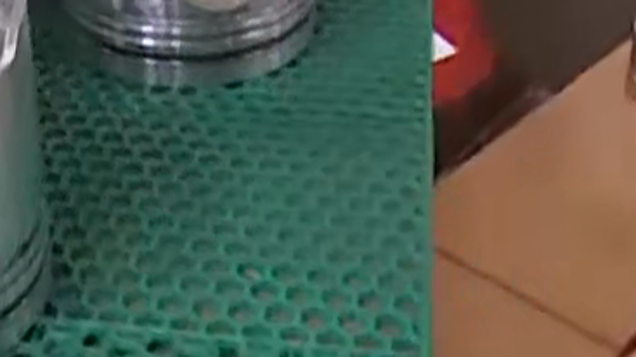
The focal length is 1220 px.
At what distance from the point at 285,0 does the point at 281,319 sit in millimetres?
177

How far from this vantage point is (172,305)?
397 millimetres

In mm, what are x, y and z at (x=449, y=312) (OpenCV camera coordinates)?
(131, 134, 1246)

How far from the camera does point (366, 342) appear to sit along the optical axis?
388 millimetres

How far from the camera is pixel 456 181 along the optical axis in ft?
4.966

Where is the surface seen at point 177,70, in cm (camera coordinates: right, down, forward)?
(-5.9, -4.5, 50.4)

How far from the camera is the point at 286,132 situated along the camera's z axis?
0.486 m

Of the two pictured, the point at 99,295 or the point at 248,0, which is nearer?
the point at 99,295

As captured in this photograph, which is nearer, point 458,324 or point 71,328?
point 71,328

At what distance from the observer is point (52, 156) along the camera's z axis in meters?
0.464

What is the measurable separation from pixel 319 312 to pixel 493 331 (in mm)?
872

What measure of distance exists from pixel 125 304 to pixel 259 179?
84 mm

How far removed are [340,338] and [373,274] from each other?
0.033 m

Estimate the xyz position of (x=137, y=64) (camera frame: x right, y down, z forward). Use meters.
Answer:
(-0.076, -0.048, 0.507)

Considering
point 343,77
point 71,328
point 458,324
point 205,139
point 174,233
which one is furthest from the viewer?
point 458,324

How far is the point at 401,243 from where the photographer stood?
431 millimetres

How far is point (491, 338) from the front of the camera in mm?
1249

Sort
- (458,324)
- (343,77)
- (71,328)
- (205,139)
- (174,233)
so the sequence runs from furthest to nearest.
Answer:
(458,324) → (343,77) → (205,139) → (174,233) → (71,328)

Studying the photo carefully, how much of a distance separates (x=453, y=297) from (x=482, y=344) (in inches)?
2.13

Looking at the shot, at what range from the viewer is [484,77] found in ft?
5.020

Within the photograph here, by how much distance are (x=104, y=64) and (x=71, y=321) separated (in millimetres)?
159

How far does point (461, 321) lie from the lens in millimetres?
1245

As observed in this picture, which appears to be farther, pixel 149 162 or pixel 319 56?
pixel 319 56
